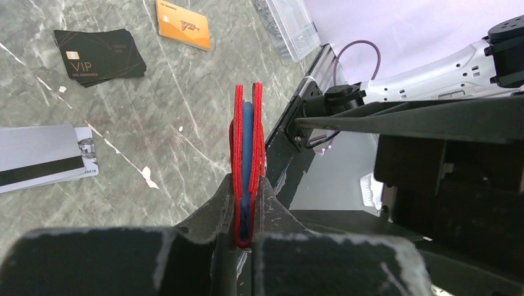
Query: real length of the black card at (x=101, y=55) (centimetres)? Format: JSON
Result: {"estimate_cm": 8.3}
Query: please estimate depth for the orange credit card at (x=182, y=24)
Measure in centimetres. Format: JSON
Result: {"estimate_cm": 39.7}
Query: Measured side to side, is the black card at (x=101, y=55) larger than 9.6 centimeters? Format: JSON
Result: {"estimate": false}
